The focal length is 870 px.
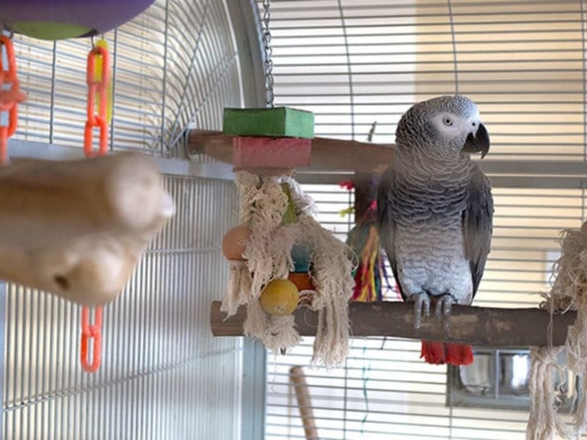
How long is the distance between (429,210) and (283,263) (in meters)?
0.39

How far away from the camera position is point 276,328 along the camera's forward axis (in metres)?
1.22

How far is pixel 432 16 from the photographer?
6.34 ft

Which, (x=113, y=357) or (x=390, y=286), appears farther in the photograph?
(x=390, y=286)

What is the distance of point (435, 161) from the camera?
1.48 metres

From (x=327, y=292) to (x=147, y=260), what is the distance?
42cm

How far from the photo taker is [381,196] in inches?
60.3

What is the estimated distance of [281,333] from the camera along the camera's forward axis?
1.22 metres

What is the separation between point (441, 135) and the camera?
4.82 ft

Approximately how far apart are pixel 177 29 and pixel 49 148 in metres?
0.54

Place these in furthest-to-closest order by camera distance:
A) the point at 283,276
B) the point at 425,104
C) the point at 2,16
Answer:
the point at 425,104 > the point at 283,276 > the point at 2,16

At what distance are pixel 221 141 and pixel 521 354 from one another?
0.78m

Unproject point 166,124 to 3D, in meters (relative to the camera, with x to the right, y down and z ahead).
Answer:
(-0.23, -0.18, 1.59)

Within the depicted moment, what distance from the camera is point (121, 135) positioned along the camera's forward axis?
1.43m

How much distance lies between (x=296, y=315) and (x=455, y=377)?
774 millimetres

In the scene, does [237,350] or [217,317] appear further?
[237,350]

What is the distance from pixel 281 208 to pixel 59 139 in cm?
33

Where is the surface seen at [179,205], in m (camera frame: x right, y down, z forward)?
(-0.21, -0.03, 1.61)

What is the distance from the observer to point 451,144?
4.84 feet

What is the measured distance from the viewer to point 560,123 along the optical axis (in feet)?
5.84

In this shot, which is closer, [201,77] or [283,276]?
[283,276]

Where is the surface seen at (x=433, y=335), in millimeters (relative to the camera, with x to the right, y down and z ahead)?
(203, 168, 1257)

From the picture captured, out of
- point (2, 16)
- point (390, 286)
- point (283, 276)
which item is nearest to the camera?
point (2, 16)
